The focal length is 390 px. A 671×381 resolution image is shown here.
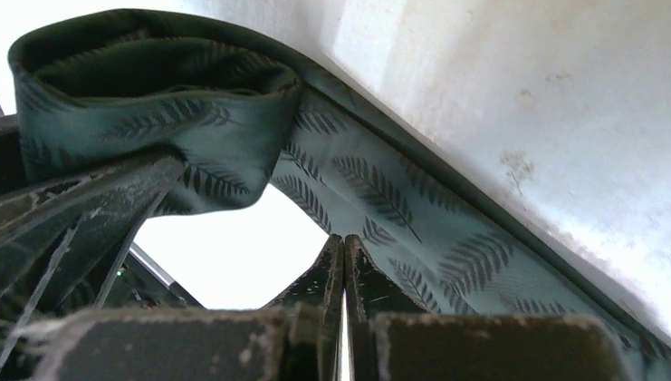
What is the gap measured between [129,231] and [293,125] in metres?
0.069

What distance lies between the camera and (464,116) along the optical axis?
0.123m

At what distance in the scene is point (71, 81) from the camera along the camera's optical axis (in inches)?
4.21

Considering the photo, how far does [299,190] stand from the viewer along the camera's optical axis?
0.177m

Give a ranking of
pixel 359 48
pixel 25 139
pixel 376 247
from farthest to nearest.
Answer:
1. pixel 376 247
2. pixel 359 48
3. pixel 25 139

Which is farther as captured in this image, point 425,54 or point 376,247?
point 376,247

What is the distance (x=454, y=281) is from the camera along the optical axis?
14.6 cm

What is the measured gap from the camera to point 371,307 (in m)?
0.079

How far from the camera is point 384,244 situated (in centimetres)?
16.2

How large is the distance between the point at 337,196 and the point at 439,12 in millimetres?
80

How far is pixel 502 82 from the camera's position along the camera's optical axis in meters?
0.111

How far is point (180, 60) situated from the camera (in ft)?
0.424

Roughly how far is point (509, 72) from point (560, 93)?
0.015 m

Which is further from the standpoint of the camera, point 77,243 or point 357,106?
point 357,106

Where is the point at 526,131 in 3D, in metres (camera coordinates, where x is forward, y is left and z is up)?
(0.113, -0.057, 0.017)

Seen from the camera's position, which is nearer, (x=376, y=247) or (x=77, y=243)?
(x=77, y=243)

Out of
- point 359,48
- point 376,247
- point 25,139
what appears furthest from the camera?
point 376,247

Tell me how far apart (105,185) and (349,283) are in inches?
2.96

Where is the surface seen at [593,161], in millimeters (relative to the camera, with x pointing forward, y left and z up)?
(106, -72, 8)

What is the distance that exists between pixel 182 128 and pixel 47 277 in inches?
2.25

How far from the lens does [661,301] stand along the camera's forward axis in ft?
0.366

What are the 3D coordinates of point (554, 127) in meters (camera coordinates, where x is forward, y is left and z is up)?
(0.108, -0.062, 0.018)

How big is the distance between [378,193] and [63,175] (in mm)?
100
